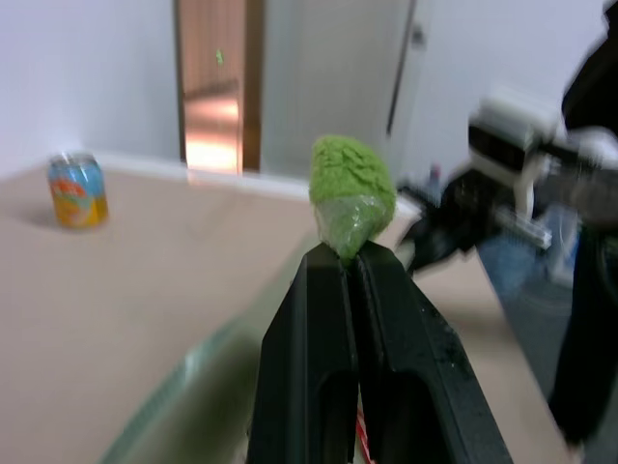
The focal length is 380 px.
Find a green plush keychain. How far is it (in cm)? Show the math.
Location: (351, 188)
Edge pixels: (314, 205), (392, 185)
Size in the image = √((392 - 314)² + (205 - 185)²) = 81 px
True size ≈ 2.0 cm
Depth = focal length × true size / size in the image = 380 × 2.0 / 81 = 9.4 cm
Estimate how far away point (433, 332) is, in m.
0.064
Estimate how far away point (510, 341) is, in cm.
43.0
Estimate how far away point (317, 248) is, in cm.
9.0
